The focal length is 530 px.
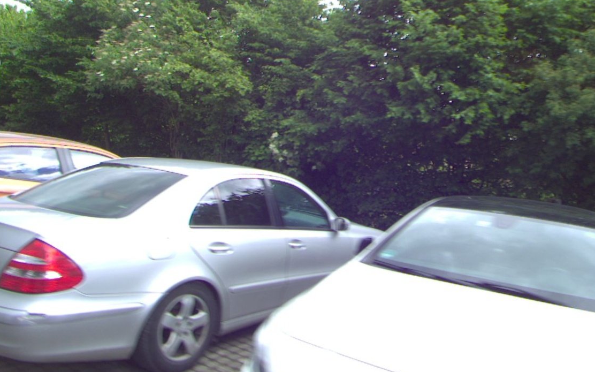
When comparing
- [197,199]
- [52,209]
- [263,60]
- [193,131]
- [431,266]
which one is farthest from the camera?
[193,131]

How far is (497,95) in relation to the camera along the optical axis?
9.28 m

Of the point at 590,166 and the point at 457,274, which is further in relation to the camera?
the point at 590,166

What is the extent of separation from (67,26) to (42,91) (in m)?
2.45

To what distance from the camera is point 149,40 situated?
1457 cm

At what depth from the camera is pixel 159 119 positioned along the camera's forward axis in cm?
1733

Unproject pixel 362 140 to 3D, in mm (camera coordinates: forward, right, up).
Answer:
(11962, 1496, 994)

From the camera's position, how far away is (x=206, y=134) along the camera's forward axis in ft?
48.7

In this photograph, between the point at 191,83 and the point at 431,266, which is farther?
the point at 191,83

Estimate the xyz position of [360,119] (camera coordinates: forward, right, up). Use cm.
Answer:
(1084, 132, 131)

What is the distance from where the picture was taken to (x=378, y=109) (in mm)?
11399

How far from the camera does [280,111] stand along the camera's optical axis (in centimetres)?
1356

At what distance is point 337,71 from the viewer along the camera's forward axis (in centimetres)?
1180

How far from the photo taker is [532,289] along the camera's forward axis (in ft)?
14.5

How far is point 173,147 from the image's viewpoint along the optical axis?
57.4ft

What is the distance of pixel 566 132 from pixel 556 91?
0.79 m

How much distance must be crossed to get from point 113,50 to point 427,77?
28.8 ft

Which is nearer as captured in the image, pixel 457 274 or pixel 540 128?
pixel 457 274

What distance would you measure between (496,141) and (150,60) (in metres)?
9.06

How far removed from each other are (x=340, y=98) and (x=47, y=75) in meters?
10.3

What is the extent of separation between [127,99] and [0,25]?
340 inches

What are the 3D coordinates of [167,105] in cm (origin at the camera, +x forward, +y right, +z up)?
(1532, -363, 218)

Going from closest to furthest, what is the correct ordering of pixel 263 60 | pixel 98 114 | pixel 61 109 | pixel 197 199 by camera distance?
pixel 197 199 → pixel 263 60 → pixel 61 109 → pixel 98 114
